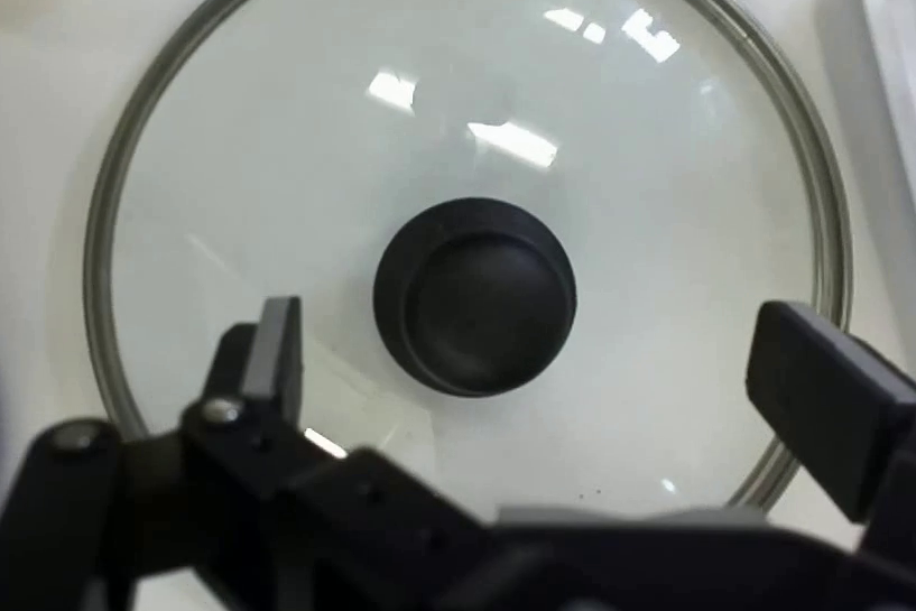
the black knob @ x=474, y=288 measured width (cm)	6.0
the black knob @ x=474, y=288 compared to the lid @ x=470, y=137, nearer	black knob
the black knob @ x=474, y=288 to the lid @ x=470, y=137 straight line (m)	0.065
